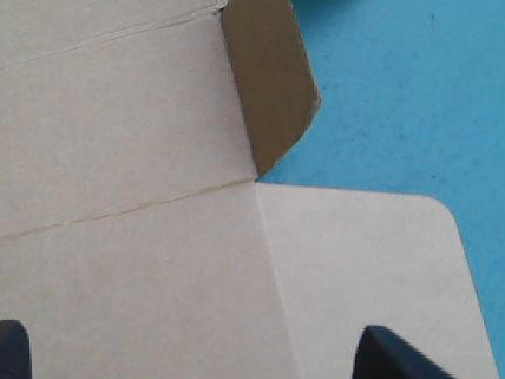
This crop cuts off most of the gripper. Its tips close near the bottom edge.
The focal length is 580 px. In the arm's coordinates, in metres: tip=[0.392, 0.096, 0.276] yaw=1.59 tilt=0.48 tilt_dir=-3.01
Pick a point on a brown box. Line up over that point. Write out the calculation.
Brown box: at (44, 191)
Where the gripper would land: (206, 313)
Gap right in the image ≈ -0.092 m
Gap up in the image ≈ 0.066 m
Image right, in the arm's axes = (cos(yaw), sin(yaw)) = (cos(1.59), sin(1.59)) = (-0.019, 1.000)
Image up, in the arm's axes = (-sin(yaw), cos(yaw)) = (-1.000, -0.019)
Move = gap right × image right + gap up × image up = -0.092 × (-0.019, 1.000) + 0.066 × (-1.000, -0.019) = (-0.064, -0.093) m
Goal = tip + move = (0.392, 0.096) + (-0.064, -0.093) = (0.328, 0.003) m
Length of the move = √((-0.064)² + (-0.093)²) = 0.113 m
Lined up before the move (within 0.02 m)? 0.113 ≥ 0.02, so no
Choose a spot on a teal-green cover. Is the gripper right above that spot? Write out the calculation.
Teal-green cover: at (422, 73)
Where the gripper would land: (206, 313)
Gap right in the image ≈ 0.117 m
Gap up in the image ≈ 0.133 m
Image right, in the arm's axes = (cos(yaw), sin(yaw)) = (cos(1.59), sin(1.59)) = (-0.019, 1.000)
Image up, in the arm's axes = (-sin(yaw), cos(yaw)) = (-1.000, -0.019)
Move = gap right × image right + gap up × image up = 0.117 × (-0.019, 1.000) + 0.133 × (-1.000, -0.019) = (-0.135, 0.114) m
Goal = tip + move = (0.392, 0.096) + (-0.135, 0.114) = (0.257, 0.210) m
Length of the move = √((-0.135)² + 0.114²) = 0.177 m
Lined up (within 0.02 m)? 0.177 ≥ 0.02, so no
